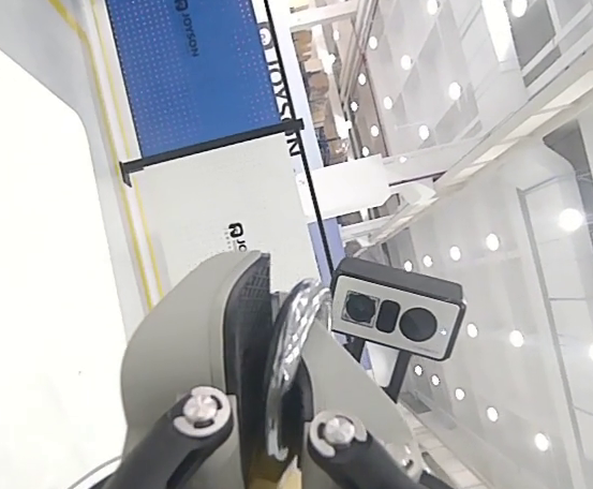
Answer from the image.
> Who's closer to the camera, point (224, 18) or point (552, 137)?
Point (224, 18)
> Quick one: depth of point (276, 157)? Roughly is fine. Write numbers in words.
Three hundred eight centimetres
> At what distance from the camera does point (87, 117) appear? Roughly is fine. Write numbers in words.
Two hundred sixty-seven centimetres
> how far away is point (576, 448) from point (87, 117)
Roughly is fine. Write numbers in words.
Seven hundred fifty-seven centimetres
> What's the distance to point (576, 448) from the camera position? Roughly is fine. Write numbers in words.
Seven hundred three centimetres
